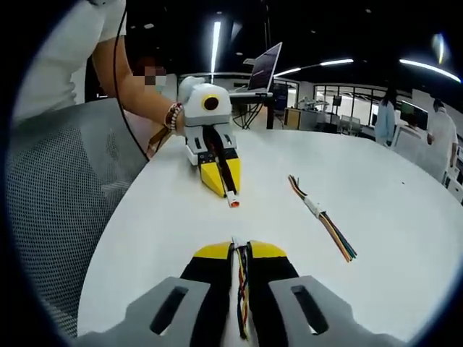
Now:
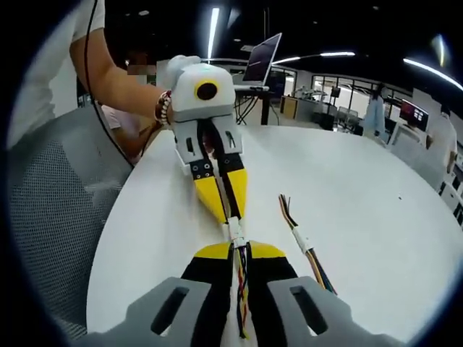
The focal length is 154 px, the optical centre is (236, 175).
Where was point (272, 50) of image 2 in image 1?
[274, 59]
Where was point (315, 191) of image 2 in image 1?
[321, 174]
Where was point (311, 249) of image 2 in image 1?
[324, 213]
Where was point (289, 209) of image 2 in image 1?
[298, 185]
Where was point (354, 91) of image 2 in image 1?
[355, 98]
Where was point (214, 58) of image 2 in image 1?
[218, 72]
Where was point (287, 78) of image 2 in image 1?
[289, 90]
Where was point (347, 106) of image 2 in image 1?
[349, 114]
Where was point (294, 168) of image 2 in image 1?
[300, 159]
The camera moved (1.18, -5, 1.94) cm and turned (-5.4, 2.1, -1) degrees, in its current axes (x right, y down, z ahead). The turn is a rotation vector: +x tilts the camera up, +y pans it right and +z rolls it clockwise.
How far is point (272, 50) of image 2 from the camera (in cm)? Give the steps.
Same point in image 1: (274, 59)
Lens distortion: too large to triangulate
Depth by eye ≈ 42.0 cm
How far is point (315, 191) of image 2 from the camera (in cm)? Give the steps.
Same point in image 1: (321, 174)
Lens distortion: too large to triangulate
Depth by eye ≈ 23.9 cm
